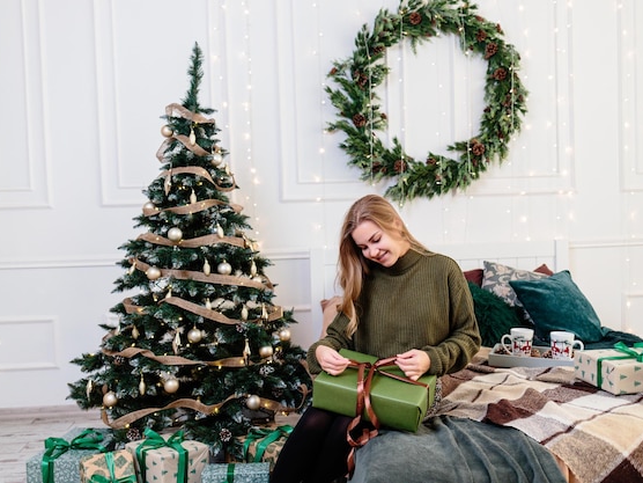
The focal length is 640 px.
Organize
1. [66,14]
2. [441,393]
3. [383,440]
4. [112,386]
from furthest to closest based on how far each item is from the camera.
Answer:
1. [66,14]
2. [112,386]
3. [441,393]
4. [383,440]

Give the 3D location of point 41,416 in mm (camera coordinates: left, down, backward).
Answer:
(1467, 913, -3327)

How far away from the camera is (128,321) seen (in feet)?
8.83

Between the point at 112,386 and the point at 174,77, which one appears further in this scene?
the point at 174,77

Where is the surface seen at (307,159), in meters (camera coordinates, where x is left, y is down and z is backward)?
(0.08, -0.44, -3.40)

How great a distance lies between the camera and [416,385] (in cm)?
180

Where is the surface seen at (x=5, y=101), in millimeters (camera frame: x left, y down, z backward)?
(1640, -726, -3297)

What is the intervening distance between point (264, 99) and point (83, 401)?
173 cm

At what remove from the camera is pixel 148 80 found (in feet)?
10.9

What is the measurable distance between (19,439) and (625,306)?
326 centimetres

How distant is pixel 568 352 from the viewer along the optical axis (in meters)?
2.59

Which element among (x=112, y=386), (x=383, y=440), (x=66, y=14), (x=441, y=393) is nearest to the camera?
(x=383, y=440)

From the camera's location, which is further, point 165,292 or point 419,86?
point 419,86

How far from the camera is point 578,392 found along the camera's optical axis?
2.18m

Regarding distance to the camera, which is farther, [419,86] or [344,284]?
[419,86]

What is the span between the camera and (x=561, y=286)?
3032mm

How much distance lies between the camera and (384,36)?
3321 mm

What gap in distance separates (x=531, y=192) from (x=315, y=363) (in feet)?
6.55

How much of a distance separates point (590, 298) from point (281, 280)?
68.4 inches

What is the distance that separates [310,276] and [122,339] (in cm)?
109

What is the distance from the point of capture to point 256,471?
2.14 m

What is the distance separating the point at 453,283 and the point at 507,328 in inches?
36.7

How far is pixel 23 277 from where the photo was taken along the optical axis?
3315 millimetres
